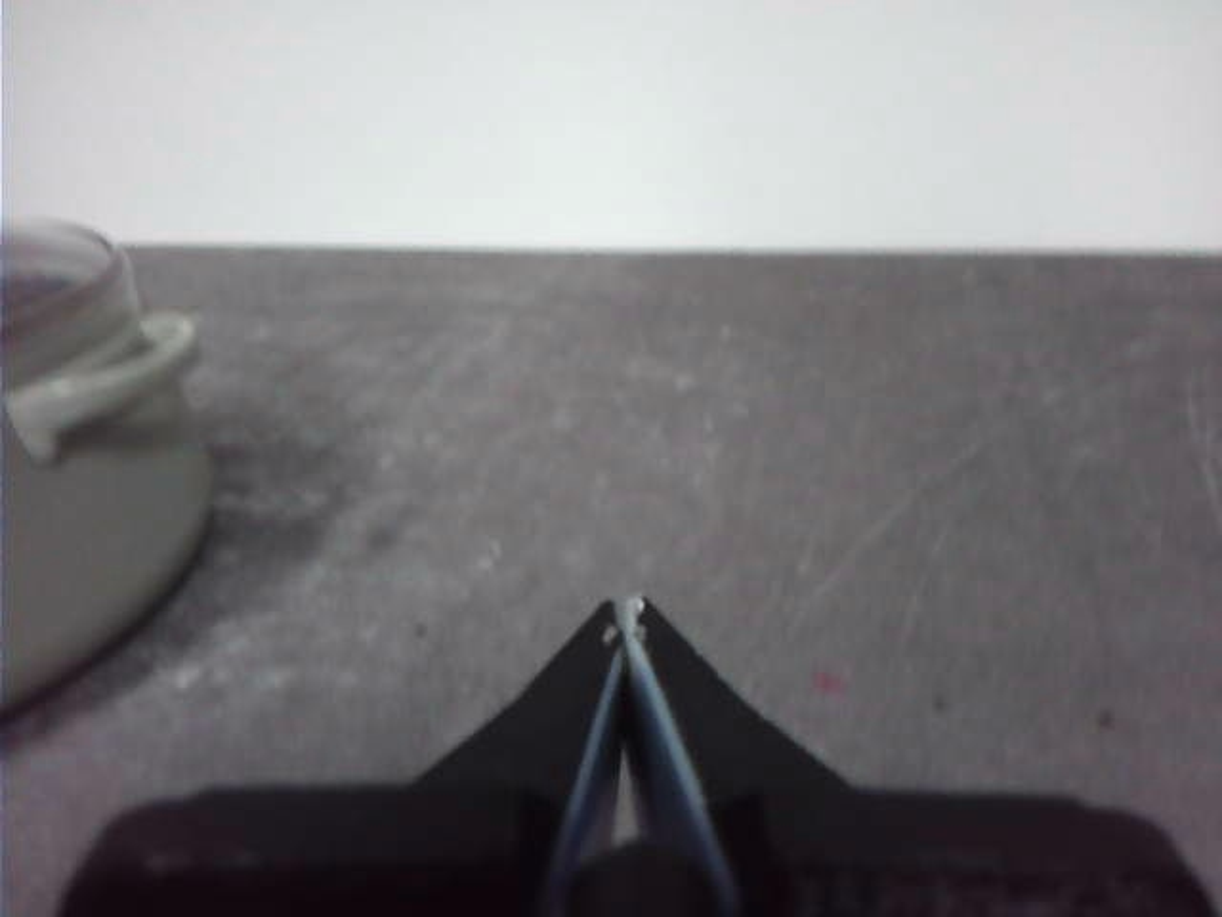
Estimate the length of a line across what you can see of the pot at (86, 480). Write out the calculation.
Actual size ≈ 16.6 cm
Opposite edges: (107, 241), (107, 646)
Apparent size = 646 − 241 = 405 px
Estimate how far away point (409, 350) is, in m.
0.60
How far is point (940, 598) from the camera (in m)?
0.34
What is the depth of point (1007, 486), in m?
0.41
